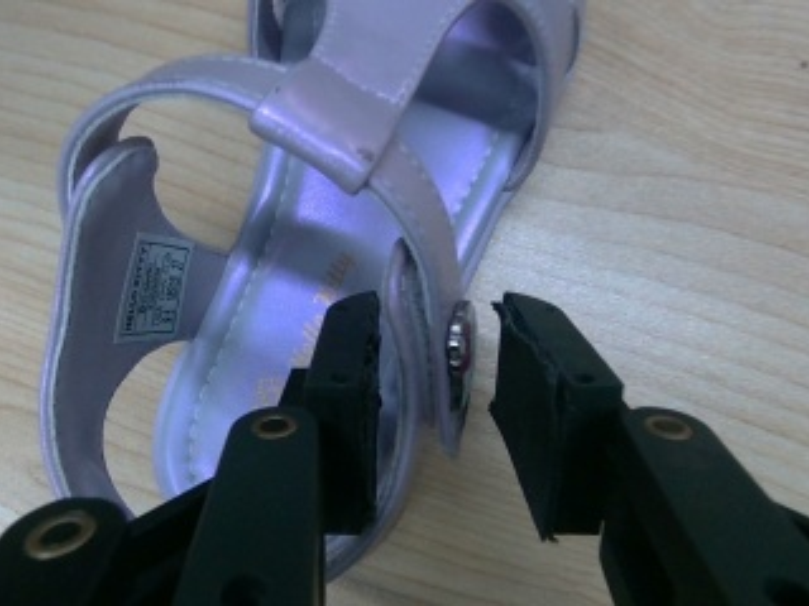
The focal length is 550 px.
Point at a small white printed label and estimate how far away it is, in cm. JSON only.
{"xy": [155, 289], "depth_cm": 10.7}
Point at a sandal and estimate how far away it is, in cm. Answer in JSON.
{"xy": [395, 94], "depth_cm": 8.5}
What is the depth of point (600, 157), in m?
0.136
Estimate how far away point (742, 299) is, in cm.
13.2
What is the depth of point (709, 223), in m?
0.134
